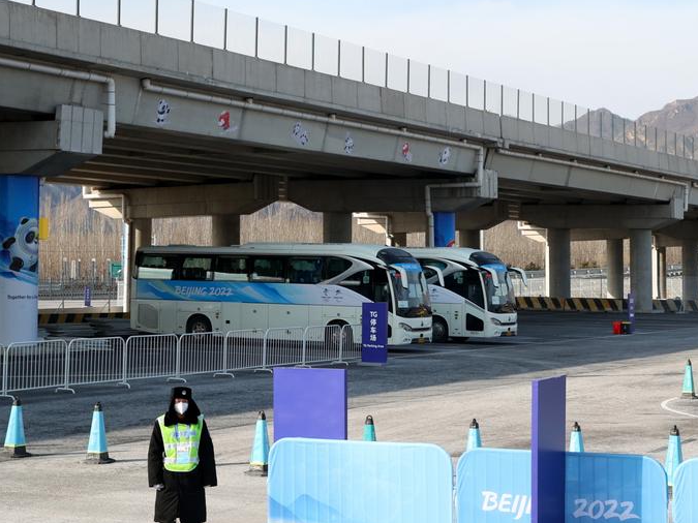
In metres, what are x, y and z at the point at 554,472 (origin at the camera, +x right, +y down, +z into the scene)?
(1.66, 1.71, 9.69)

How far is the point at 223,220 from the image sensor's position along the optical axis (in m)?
61.2

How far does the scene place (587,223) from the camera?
239 feet

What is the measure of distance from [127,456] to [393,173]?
3612cm

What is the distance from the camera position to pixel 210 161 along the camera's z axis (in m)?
49.4

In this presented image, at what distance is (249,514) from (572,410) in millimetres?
10657

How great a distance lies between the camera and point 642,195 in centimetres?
6548

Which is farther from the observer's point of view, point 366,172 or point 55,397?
point 366,172

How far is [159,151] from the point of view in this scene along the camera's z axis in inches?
1789

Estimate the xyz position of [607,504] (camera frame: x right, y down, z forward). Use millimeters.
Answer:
(2118, 2001, 9799)

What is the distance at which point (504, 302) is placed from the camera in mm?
45652

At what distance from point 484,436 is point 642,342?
1057 inches

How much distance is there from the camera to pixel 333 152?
43.7 metres

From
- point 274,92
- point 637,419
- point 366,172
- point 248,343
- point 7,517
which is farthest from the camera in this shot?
point 366,172

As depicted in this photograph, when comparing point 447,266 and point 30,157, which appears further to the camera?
point 447,266

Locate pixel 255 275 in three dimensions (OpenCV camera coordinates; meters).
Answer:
(-3.19, 0.48, 42.32)

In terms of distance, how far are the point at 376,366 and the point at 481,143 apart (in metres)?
20.7

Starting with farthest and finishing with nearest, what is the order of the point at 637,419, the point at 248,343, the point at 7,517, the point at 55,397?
the point at 248,343 > the point at 55,397 > the point at 637,419 > the point at 7,517

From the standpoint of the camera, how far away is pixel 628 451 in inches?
660

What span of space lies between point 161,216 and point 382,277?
26.8 metres

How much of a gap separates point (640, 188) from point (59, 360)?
43.2 m

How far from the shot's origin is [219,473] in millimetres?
16060

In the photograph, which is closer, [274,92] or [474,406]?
[474,406]
